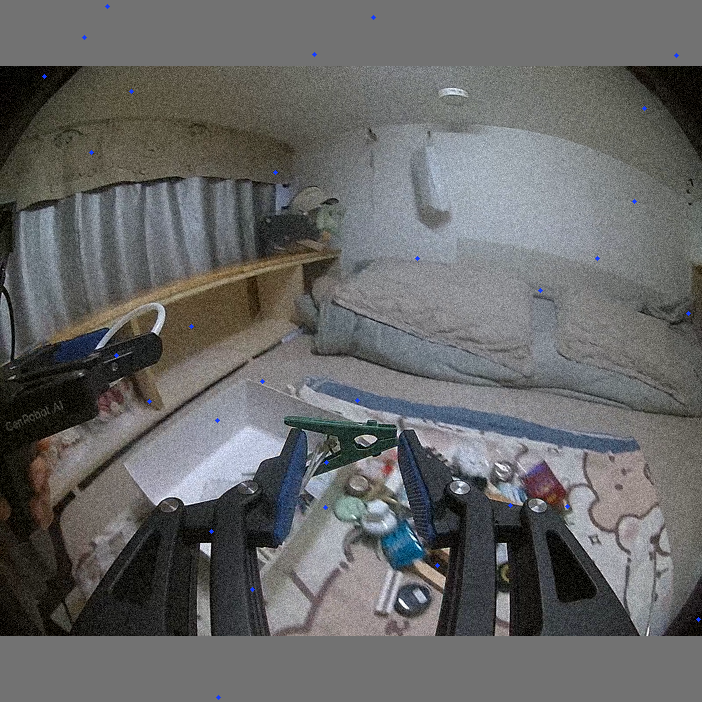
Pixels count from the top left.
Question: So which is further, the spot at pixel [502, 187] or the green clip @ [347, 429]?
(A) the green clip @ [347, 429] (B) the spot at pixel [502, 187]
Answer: B

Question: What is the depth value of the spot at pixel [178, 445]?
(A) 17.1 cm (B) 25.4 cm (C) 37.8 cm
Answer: C

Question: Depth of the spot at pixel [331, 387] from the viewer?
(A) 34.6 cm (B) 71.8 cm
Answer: B

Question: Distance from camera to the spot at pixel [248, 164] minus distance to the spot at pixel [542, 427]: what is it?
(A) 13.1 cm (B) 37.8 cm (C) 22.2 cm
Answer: B

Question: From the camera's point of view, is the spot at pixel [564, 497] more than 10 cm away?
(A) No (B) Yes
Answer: B

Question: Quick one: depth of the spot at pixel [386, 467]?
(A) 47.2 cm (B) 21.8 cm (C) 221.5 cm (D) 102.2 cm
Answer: A

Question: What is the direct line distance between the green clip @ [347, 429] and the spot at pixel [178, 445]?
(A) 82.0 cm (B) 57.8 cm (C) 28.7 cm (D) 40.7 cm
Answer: D

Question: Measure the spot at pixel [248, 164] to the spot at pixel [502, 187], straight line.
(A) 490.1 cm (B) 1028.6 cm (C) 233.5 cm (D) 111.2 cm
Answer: D

